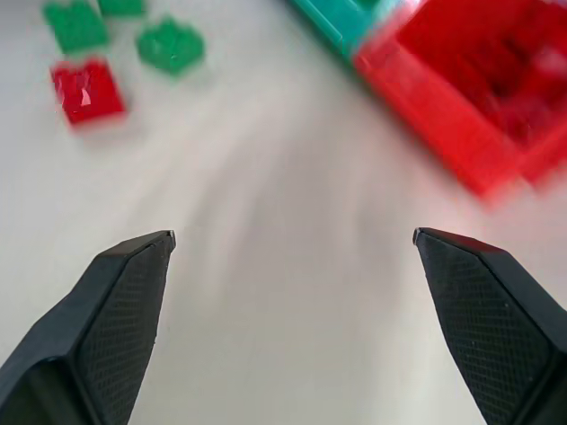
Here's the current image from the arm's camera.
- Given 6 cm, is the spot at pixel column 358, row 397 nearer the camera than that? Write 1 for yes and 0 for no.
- 0
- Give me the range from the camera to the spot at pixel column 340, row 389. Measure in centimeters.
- It's about 13.3 cm away.
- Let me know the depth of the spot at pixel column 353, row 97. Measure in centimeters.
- Approximately 23.4 cm.
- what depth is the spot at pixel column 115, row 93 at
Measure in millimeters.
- Maybe 197 mm.
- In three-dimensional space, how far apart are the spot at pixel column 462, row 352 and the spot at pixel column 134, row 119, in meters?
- The distance is about 0.198 m.
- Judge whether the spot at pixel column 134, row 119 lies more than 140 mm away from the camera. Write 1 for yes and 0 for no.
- 1
